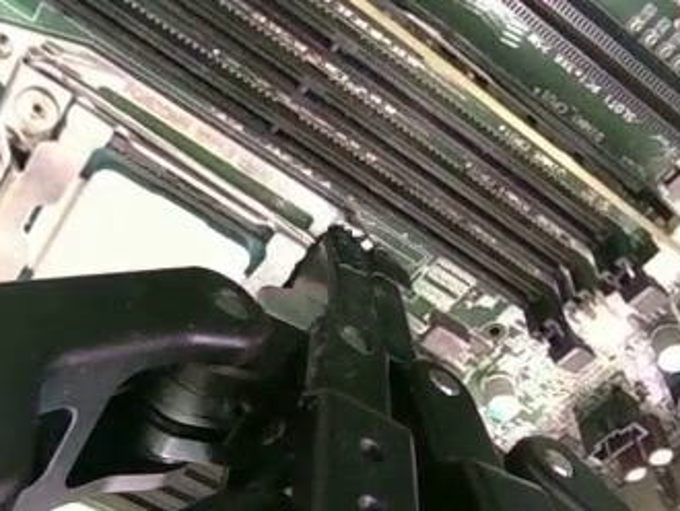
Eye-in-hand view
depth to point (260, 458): 0.103 metres
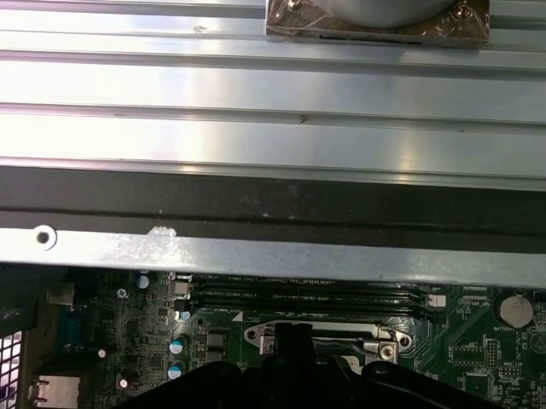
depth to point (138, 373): 0.207 metres
